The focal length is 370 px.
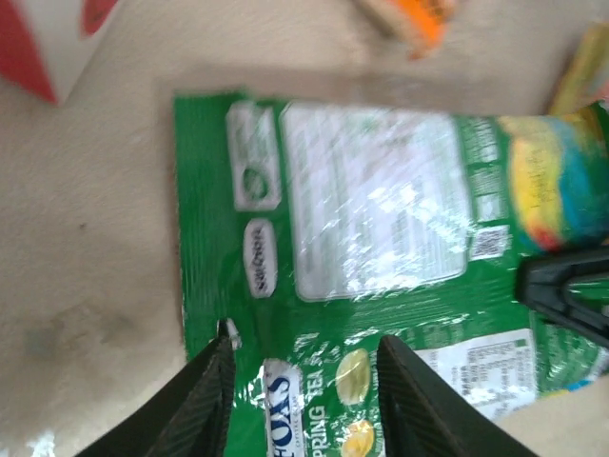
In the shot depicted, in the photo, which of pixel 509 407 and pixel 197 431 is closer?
pixel 197 431

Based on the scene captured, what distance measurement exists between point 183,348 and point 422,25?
143 millimetres

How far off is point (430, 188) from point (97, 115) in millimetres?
100

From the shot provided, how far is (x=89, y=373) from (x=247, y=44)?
114mm

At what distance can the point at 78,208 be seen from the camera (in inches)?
4.03

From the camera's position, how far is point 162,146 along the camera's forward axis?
4.46 inches

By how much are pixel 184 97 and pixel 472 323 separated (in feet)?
0.381

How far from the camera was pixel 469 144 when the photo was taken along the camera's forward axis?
12.0 centimetres

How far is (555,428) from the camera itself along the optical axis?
0.224m

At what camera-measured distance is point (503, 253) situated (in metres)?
0.125

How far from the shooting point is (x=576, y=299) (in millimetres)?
126

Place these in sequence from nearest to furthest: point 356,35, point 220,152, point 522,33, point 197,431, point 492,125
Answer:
point 197,431
point 220,152
point 492,125
point 356,35
point 522,33

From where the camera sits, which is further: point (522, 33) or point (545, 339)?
point (522, 33)

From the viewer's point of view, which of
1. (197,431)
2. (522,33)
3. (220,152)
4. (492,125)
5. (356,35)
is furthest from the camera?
(522,33)

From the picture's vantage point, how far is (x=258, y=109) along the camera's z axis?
103 mm

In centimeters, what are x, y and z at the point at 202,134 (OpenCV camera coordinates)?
(-2.7, -2.5, 10.2)

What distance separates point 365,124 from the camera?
0.112 m

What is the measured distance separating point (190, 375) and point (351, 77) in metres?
0.124

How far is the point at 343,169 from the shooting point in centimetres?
10.5

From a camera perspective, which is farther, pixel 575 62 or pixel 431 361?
pixel 575 62

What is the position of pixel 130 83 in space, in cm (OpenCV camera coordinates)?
(-5.0, -4.2, 10.9)

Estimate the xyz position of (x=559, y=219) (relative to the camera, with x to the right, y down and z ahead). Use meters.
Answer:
(0.090, -0.002, 0.128)

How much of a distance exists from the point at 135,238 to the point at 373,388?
87 mm
